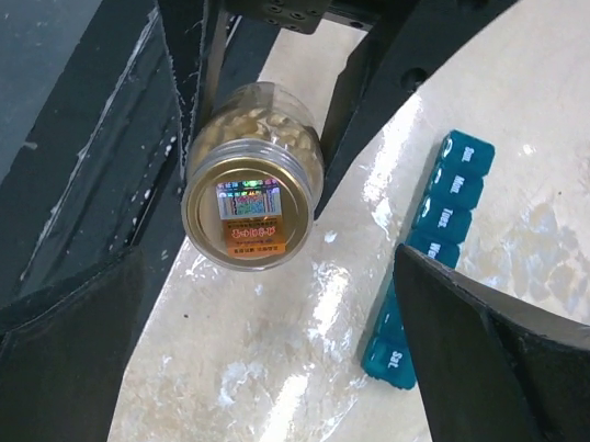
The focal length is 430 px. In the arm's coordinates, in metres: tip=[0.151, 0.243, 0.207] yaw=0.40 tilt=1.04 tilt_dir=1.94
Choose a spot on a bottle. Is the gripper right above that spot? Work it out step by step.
Bottle: at (252, 194)
Going straight down, the gripper lands at: (267, 256)
Gap right in the image ≈ -0.005 m
Gap up in the image ≈ 0.016 m
Image right, in the arm's axes = (cos(yaw), sin(yaw)) = (cos(0.40), sin(0.40)) = (0.921, 0.389)
Image up, in the arm's axes = (-sin(yaw), cos(yaw)) = (-0.389, 0.921)
Move = gap right * image right + gap up * image up = -0.005 * (0.921, 0.389) + 0.016 * (-0.389, 0.921) = (-0.011, 0.013) m
Goal = tip + move = (0.151, 0.243) + (-0.011, 0.013) = (0.140, 0.256) m
Distance to move = sqrt((-0.011)^2 + 0.013^2) = 0.017 m
Lined up (within 0.02 m)? 0.017 < 0.02, so yes
